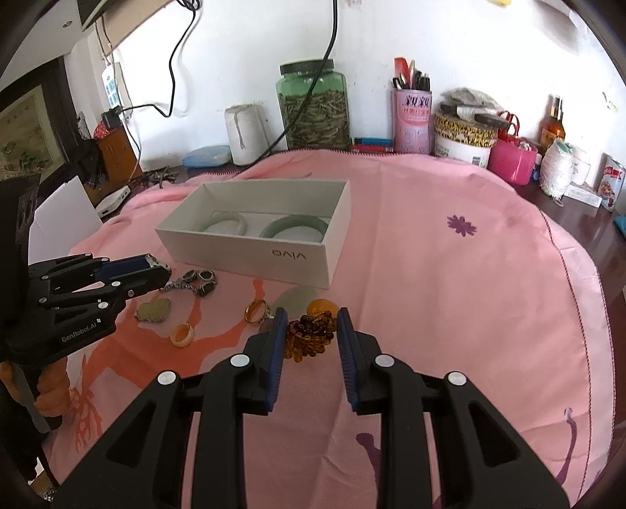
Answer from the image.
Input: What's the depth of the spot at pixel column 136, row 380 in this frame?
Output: 14.1 centimetres
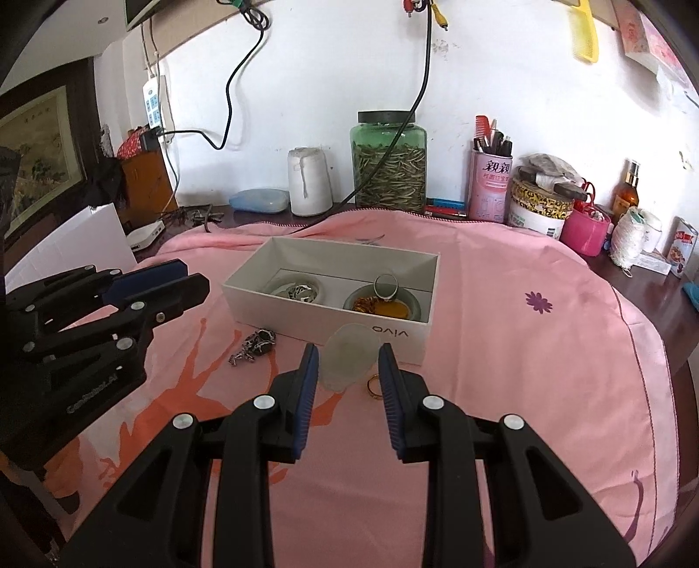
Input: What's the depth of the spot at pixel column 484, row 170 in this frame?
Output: 32.3 centimetres
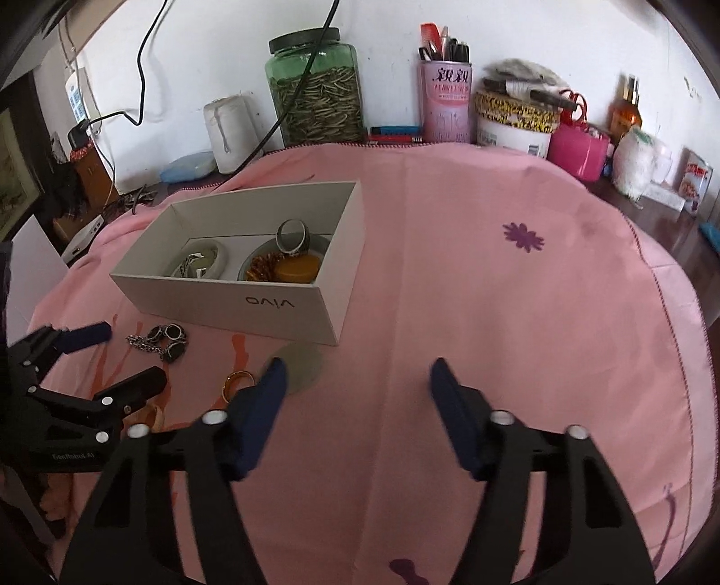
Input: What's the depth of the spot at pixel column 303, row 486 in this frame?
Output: 10.0 centimetres
